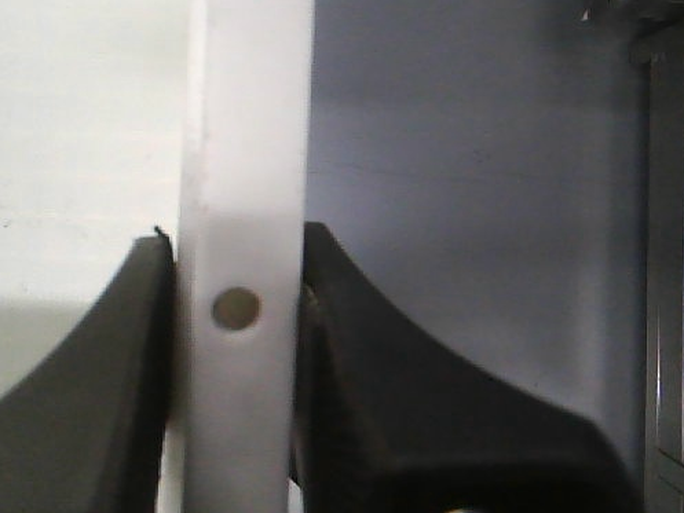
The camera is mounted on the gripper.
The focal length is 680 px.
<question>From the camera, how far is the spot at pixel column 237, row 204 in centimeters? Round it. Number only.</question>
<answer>9</answer>
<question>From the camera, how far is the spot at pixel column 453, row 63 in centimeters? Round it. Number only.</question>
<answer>98</answer>
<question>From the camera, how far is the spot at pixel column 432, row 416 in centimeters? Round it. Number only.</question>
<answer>7</answer>
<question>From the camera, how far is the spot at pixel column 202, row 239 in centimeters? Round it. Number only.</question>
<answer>9</answer>
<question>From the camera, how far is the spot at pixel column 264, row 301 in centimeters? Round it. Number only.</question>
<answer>10</answer>
